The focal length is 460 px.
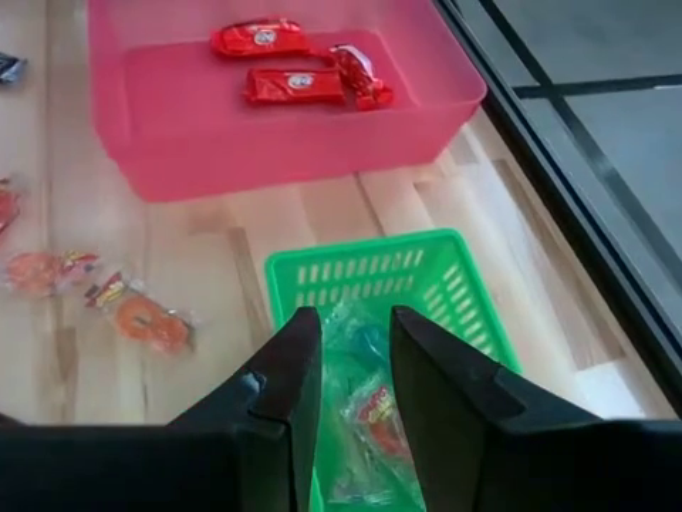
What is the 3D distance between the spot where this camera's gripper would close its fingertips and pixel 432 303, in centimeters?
18.6

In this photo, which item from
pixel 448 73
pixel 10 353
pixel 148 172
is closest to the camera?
pixel 10 353

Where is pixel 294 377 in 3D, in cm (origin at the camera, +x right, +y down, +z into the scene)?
(-0.7, 1.9, 7.1)

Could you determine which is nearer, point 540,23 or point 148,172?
point 148,172

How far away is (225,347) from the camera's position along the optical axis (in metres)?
0.268

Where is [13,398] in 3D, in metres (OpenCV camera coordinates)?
(-0.173, 0.075, 0.236)

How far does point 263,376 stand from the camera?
71mm

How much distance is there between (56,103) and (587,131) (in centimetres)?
181.0

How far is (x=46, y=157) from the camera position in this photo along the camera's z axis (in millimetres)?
315

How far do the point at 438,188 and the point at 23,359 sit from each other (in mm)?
292

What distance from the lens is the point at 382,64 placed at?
41.9cm

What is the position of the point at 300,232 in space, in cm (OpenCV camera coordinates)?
(-2.8, -1.6, 31.7)

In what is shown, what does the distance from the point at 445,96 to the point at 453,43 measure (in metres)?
0.039

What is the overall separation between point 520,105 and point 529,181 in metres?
0.068

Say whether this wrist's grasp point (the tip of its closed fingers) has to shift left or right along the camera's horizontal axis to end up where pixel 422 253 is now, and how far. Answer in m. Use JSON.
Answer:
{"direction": "right", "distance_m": 0.041}

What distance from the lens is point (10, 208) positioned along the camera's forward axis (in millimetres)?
290

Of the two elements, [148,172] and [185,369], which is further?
[148,172]

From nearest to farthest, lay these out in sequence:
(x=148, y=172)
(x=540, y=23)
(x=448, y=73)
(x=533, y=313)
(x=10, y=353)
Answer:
(x=10, y=353)
(x=148, y=172)
(x=533, y=313)
(x=448, y=73)
(x=540, y=23)

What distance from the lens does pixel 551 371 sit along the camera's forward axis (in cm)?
29.4

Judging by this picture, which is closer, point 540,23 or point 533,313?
point 533,313

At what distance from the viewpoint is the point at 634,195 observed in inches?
62.71

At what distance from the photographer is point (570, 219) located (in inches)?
13.55

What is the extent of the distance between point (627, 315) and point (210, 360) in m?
0.270

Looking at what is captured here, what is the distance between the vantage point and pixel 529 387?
6.9cm

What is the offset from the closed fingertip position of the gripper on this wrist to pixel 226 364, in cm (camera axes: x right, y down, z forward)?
(-7.2, 4.4, 15.4)

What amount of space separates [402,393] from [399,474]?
0.552 ft

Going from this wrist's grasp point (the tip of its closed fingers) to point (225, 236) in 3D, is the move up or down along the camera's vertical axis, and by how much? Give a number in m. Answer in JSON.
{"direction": "up", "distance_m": 0.031}
